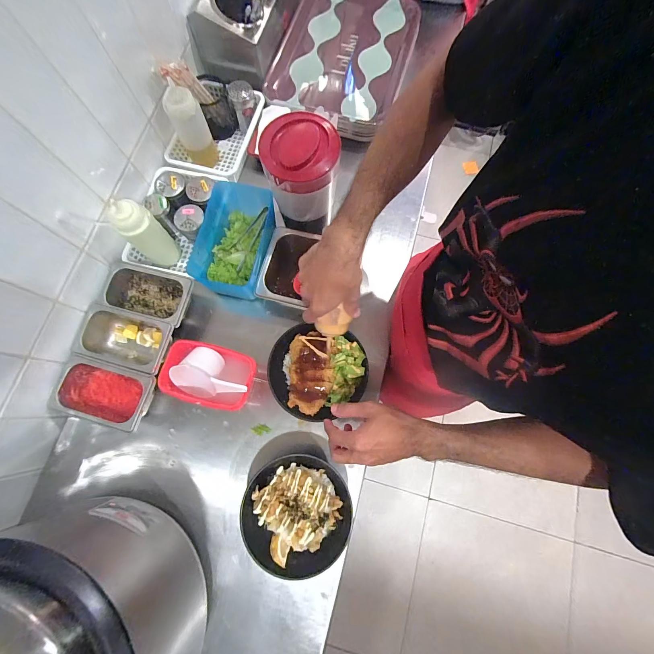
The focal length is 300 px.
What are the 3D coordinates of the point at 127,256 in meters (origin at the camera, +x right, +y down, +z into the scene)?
(-0.422, -0.149, 0.644)

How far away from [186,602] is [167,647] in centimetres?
5.3

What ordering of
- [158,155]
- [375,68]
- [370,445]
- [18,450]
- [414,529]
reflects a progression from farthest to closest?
[414,529] → [375,68] → [158,155] → [18,450] → [370,445]

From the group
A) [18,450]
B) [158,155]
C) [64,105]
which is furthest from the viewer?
[158,155]

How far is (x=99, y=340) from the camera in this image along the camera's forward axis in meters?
0.65

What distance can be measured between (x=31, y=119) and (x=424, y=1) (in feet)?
3.53

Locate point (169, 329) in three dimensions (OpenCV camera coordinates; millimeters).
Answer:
(-304, 4, 591)

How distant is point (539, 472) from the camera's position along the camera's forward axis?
37.7 cm

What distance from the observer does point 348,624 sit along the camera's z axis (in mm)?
1265

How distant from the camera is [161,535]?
1.643 feet

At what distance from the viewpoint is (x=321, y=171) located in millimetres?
509

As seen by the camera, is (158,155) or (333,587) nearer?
(333,587)

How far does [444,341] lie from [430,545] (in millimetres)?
1383

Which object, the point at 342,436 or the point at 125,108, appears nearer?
the point at 342,436

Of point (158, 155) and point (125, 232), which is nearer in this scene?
point (125, 232)

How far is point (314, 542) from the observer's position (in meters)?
0.51

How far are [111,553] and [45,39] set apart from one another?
741 mm

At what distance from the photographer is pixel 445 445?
409 millimetres

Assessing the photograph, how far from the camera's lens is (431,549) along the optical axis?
1370 millimetres

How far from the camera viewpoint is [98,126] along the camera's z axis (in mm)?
545

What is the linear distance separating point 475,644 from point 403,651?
1.106 feet

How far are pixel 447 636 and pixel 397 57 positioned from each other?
2.10m

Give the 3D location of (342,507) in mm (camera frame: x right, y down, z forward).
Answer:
(26, 315, 530)
